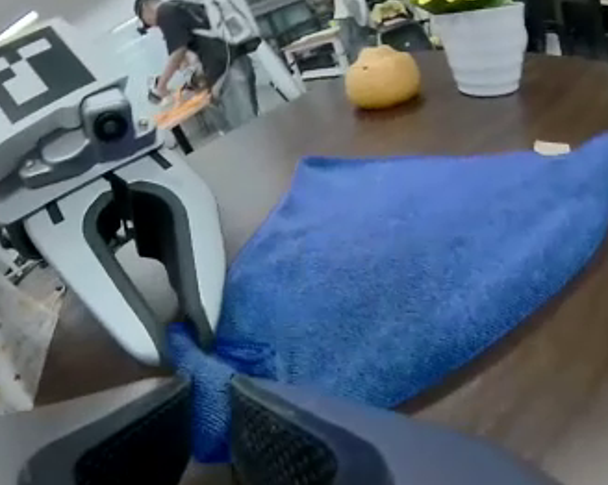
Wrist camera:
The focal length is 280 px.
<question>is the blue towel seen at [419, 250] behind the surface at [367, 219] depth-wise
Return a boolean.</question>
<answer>False</answer>
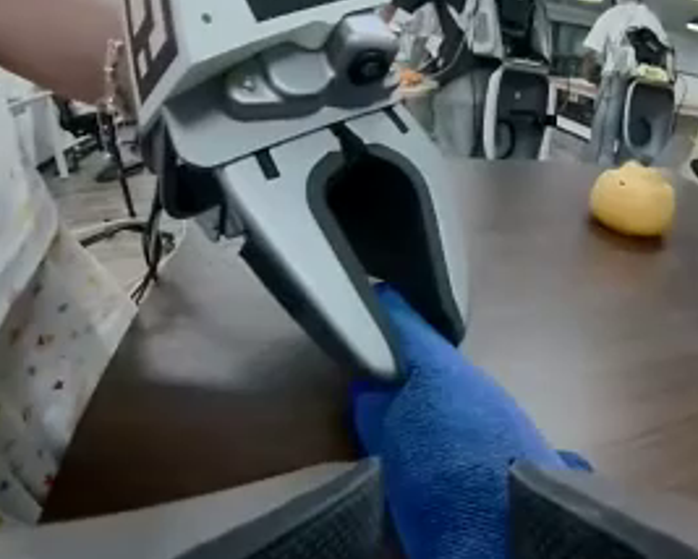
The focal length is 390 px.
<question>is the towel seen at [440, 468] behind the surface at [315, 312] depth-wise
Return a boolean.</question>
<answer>False</answer>
